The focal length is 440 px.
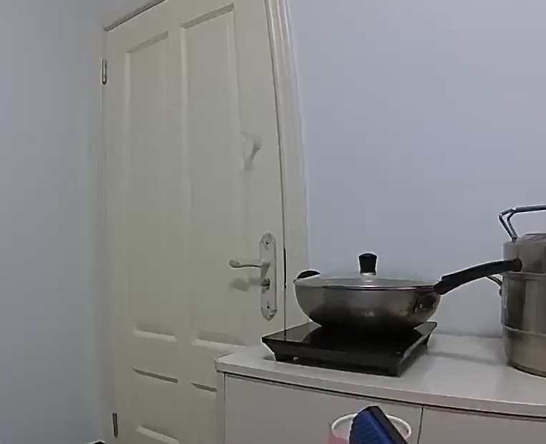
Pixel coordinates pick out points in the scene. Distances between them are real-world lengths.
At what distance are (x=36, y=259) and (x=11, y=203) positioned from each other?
0.242 m

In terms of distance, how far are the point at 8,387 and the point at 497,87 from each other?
6.136ft

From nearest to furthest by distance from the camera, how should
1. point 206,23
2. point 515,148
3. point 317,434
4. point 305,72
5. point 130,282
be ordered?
point 317,434, point 515,148, point 305,72, point 206,23, point 130,282

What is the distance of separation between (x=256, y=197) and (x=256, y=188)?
0.086ft

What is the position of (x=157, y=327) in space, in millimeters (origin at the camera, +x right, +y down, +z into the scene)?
(-419, 383, 1547)

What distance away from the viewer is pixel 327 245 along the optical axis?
4.023 ft

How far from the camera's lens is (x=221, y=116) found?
56.33 inches

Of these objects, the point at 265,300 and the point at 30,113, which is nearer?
the point at 265,300

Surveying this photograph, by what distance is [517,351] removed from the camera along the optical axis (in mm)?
691

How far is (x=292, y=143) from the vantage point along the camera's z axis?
4.226 feet

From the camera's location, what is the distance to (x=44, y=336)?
1.516 meters

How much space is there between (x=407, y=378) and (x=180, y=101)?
1221mm

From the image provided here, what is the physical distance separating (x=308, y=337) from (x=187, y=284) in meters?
0.746

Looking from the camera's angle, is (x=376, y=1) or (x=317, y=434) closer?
(x=317, y=434)

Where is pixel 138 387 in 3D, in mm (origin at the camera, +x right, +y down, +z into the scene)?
(-519, 647, 1595)

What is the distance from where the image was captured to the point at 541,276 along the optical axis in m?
0.650

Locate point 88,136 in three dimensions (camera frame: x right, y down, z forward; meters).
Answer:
(-0.775, -0.388, 1.772)

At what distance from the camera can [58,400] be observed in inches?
60.35

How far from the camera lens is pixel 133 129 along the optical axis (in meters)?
1.648

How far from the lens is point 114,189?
1693 millimetres

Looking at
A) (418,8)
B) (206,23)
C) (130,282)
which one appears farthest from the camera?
(130,282)

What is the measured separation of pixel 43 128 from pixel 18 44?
0.391 m
